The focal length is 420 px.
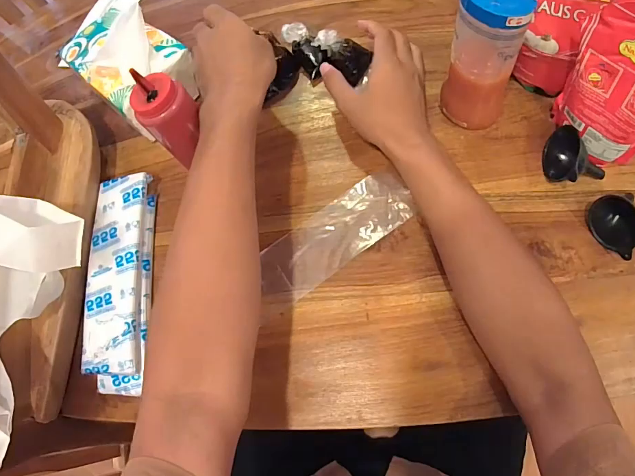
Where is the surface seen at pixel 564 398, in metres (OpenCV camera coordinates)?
(0.179, 0.111, 0.250)

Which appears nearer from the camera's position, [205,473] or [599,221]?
[205,473]

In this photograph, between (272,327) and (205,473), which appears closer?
(205,473)

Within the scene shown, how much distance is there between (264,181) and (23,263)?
249mm

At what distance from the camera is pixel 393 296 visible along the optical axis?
38.1 centimetres

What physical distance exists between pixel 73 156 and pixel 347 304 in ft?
1.151

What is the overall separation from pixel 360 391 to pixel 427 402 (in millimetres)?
61

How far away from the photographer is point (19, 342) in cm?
34.7

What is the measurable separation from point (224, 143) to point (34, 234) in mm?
181

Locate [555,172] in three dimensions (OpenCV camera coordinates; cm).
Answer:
(24.4, -7.2, 38.2)

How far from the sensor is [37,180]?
0.406 metres

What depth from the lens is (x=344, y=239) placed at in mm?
402

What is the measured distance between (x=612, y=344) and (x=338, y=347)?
27.3 cm

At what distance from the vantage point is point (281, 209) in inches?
16.76

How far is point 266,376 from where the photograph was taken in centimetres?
37.3

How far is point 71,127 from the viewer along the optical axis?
1.450 feet

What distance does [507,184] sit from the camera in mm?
395

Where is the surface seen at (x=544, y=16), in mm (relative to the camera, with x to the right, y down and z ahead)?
(212, -216, 319)

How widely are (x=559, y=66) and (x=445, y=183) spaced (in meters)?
0.197

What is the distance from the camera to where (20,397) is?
0.336 m
